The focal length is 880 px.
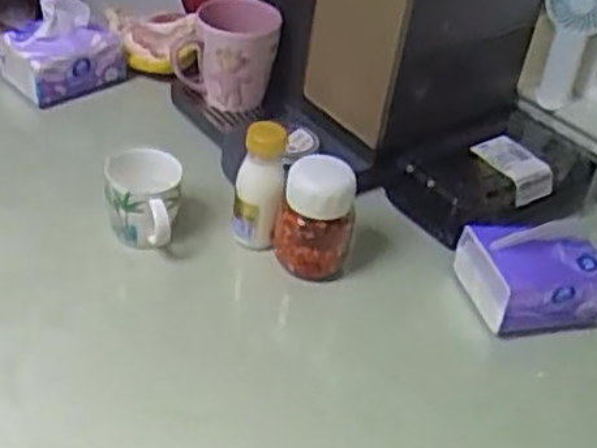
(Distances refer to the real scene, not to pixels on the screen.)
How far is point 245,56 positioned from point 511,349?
447 millimetres

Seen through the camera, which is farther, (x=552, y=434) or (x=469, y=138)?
(x=469, y=138)

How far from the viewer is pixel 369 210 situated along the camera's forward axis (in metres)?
1.019

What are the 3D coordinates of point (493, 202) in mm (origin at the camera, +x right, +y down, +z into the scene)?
(217, -25, 1009)

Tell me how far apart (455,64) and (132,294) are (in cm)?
47.1

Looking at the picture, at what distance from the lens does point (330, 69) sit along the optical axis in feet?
3.561

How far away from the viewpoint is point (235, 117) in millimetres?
1090

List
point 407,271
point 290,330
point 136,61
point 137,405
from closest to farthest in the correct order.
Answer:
point 137,405, point 290,330, point 407,271, point 136,61

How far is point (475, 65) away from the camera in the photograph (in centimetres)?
107.9

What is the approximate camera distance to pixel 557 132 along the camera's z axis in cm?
111.0

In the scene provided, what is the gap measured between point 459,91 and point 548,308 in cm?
33.1

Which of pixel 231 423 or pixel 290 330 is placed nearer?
pixel 231 423

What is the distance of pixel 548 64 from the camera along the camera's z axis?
112.3 centimetres

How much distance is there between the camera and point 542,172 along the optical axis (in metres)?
1.015

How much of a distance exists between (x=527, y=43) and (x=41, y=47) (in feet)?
2.016

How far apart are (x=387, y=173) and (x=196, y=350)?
34.0cm

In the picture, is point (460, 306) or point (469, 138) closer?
point (460, 306)

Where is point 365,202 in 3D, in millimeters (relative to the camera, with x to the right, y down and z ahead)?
(78, -26, 1045)

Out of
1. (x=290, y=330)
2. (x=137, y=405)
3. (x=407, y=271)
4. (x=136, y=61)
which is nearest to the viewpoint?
(x=137, y=405)

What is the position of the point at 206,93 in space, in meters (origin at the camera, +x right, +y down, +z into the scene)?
(-0.116, -0.165, 1.095)

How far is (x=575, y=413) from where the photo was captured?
83.1 cm

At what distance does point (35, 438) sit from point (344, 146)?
1.637 feet

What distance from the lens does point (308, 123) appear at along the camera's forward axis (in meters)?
1.021
